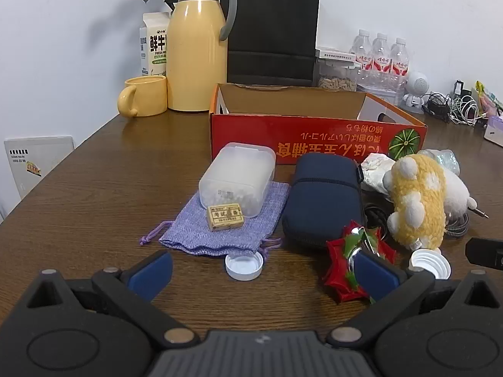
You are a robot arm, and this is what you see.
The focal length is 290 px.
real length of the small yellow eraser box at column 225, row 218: 3.3 centimeters
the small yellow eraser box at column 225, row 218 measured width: 2.4 centimeters
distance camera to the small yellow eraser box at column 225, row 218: 25.7 centimeters
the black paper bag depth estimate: 65.7 centimeters
